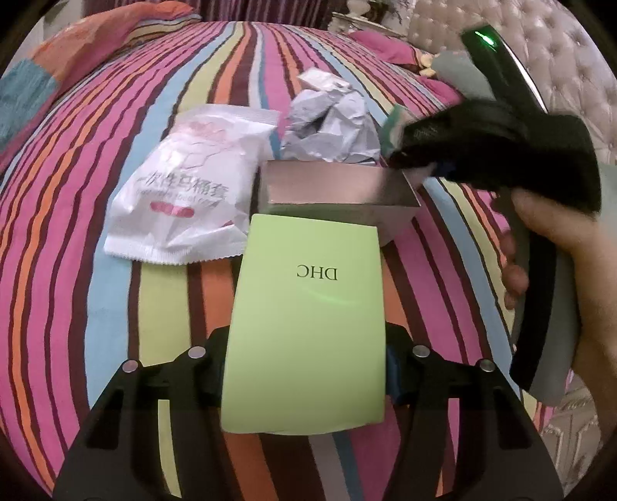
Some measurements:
From where the camera stands, is the white plastic packet seen at 185,192 or the light green DHC box seen at 308,315 closer? Return JSON. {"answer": "light green DHC box"}
what depth is the pink open box seen at 335,192 at
In centimetres, please. Return JSON. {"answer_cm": 10.8}
Is the surface at 146,286 at a shallower depth than the surface at 444,202? Return JSON. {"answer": true}
From the camera, how far is the surface at 479,349 (centimetres)? Return JSON. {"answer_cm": 13.5}
